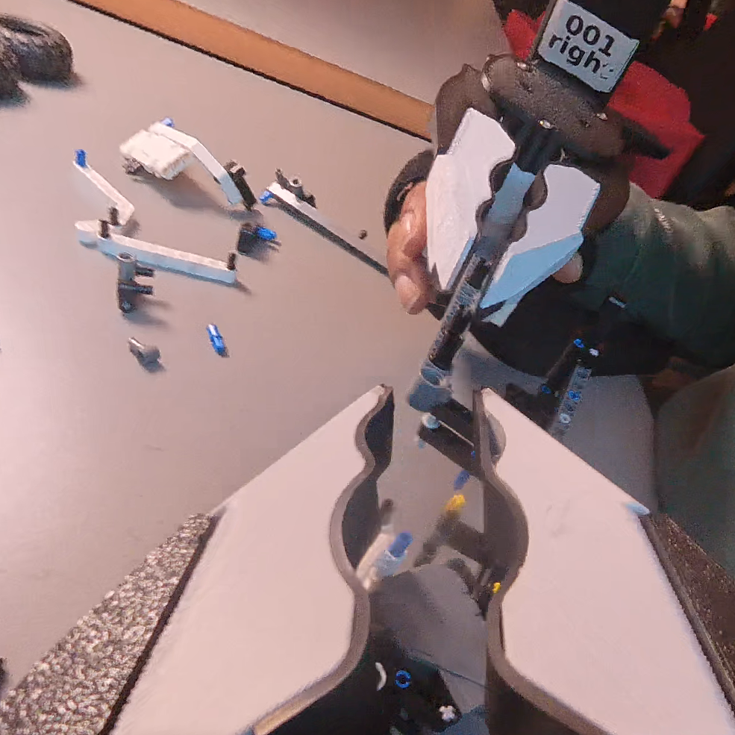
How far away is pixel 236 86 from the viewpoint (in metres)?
0.623

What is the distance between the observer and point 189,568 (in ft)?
0.281

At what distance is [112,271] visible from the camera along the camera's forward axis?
34.7cm

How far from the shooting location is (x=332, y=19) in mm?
805

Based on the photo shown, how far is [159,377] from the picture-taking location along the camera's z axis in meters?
0.292

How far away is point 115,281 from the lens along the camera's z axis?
34.0 centimetres

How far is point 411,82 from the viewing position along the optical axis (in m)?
0.709

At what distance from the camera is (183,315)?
33.3 cm

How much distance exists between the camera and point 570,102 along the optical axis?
11.39 inches
